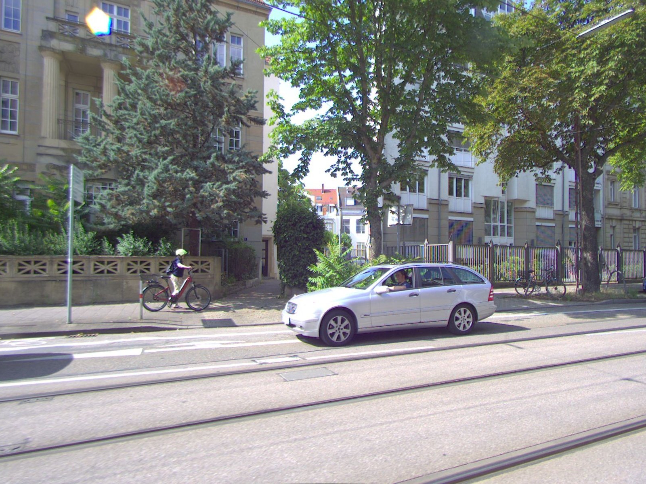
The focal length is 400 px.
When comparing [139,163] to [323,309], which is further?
[139,163]

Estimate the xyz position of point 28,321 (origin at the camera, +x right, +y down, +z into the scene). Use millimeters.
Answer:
(-6657, 1729, 9064)

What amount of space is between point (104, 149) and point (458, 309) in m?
11.0

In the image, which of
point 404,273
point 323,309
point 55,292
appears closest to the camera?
point 323,309

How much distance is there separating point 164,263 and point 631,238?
39034mm

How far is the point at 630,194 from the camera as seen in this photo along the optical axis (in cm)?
3491

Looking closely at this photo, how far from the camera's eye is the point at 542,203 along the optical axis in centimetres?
2992

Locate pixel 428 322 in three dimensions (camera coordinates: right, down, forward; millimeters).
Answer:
(2053, 1511, 7695)

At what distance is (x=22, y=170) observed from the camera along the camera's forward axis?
16486 millimetres

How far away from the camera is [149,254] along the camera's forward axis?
50.1 ft

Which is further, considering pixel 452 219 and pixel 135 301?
pixel 452 219

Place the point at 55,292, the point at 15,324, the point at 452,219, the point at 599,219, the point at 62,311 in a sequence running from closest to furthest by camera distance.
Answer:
the point at 15,324
the point at 62,311
the point at 55,292
the point at 452,219
the point at 599,219

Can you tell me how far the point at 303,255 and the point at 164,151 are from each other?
225 inches

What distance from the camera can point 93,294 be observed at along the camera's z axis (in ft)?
39.9

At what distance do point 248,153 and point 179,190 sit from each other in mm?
3179

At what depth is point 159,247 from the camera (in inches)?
527

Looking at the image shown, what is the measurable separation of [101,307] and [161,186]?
3.68 m

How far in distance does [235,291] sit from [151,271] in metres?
3.57

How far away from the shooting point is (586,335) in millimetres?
7306

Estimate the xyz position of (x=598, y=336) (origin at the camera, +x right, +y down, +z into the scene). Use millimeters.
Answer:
(5131, 1683, 7304)

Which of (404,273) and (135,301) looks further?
(135,301)

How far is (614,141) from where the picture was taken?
17.2m

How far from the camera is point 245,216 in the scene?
12.9 m
